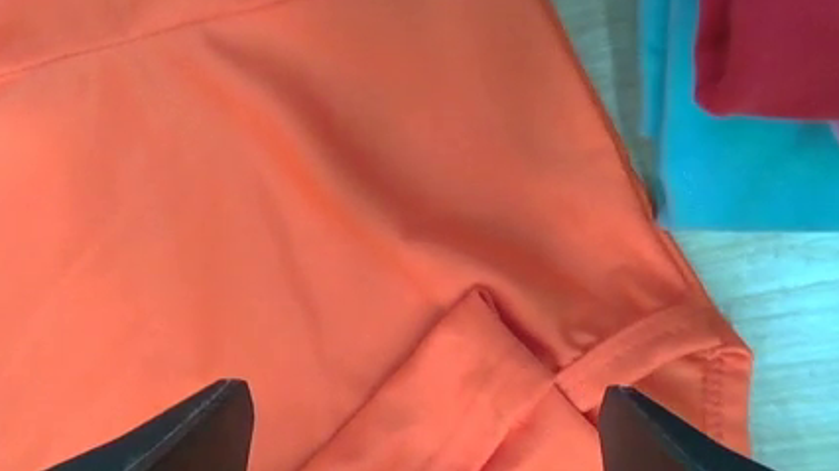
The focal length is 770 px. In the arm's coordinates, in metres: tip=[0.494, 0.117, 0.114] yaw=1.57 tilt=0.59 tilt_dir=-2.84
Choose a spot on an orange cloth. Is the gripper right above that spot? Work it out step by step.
Orange cloth: at (262, 123)
Spot straight below the gripper: (486, 271)
Offset right in the image: about -0.069 m
Offset up in the image: about 0.043 m
Image right, in the arm's axes = (cos(yaw), sin(yaw)) = (cos(1.57), sin(1.57)) = (0.001, 1.000)
Image up, in the arm's axes = (-sin(yaw), cos(yaw)) = (-1.000, 0.001)
Move = offset right * image right + offset up * image up = -0.069 * (0.001, 1.000) + 0.043 * (-1.000, 0.001) = (-0.043, -0.069) m
Goal = tip + move = (0.494, 0.117) + (-0.043, -0.069) = (0.451, 0.048) m
Distance to move = sqrt((-0.043)^2 + (-0.069)^2) = 0.081 m
Lined up (within 0.02 m)? 0.081 >= 0.02, so no
